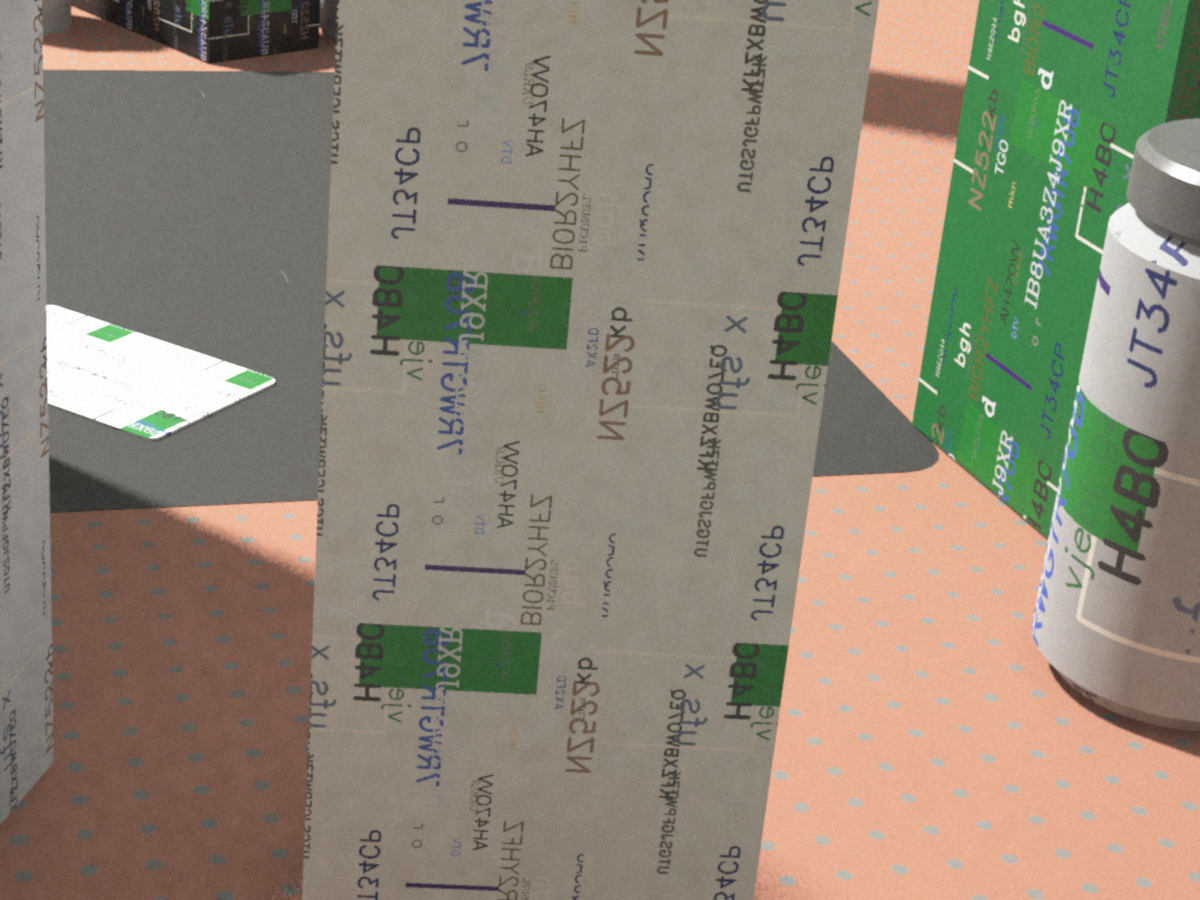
Calculate the distance from the spot at (982,774) to the card at pixel (137,377). Roughly is fine.

about 27 centimetres

How far is the spot at (1126,577) from where the picture was taken? Roughly is fine.

about 49 centimetres

Which sits in front relative to the camera, the card at pixel (137,377) or the spot at (982,774)?

the spot at (982,774)

distance the spot at (416,314) and the spot at (306,564)
Roughly is fine.

about 24 centimetres

